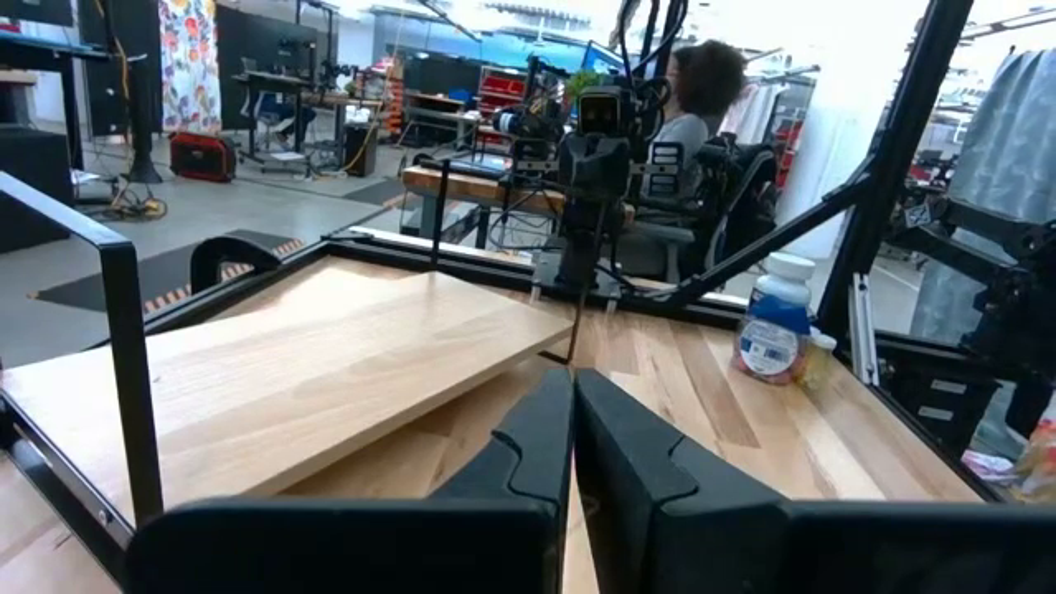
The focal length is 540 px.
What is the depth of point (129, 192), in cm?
359.1
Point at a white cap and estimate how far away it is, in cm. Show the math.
Pixel: (786, 264)
Opposite edges: (766, 260), (812, 272)
Span in pixels = √((812 - 766)² + (272 - 260)²) = 48 px
True span ≈ 5.2 cm
Distance from the camera = focal length × true span / span in pixels = 540 × 5.2 / 48 = 58.5 cm
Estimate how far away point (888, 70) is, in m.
3.759
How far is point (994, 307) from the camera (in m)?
0.739
